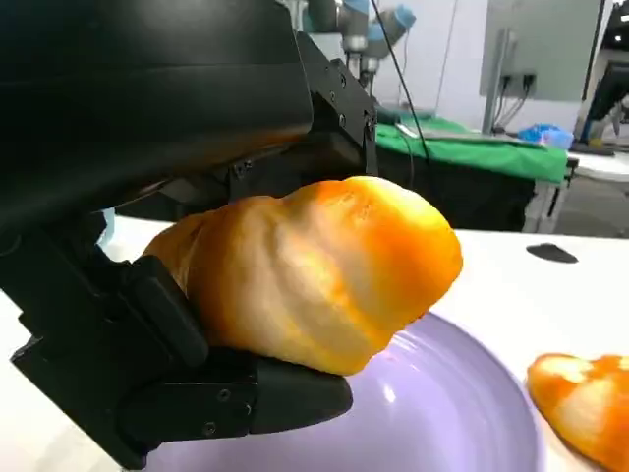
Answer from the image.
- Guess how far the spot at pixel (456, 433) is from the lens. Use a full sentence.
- In camera coordinates, the spot at pixel (456, 433) has a depth of 194mm.
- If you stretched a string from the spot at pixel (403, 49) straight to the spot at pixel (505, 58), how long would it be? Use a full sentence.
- The distance from the spot at pixel (403, 49) to the spot at pixel (505, 58) is 719mm.
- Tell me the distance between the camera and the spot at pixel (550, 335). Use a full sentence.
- Along the camera's viewing axis, the spot at pixel (550, 335) is 300mm out.
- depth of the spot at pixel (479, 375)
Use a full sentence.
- Relative to the camera, the spot at pixel (479, 375) sits at a depth of 221mm.
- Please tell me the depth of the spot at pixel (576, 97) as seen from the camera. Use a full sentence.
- Seen from the camera, the spot at pixel (576, 97) lies at a depth of 1056mm.
